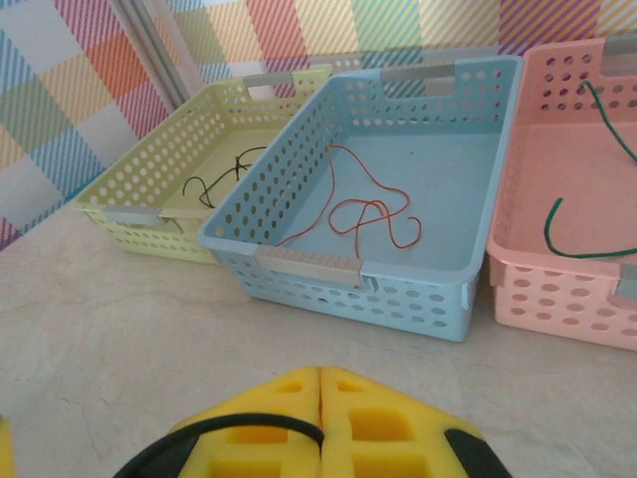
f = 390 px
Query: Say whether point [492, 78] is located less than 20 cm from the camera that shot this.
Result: nope
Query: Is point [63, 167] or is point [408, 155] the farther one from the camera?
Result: Point [63, 167] is the more distant one.
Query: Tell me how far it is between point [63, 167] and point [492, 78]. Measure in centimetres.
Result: The distance is about 66.4 cm.
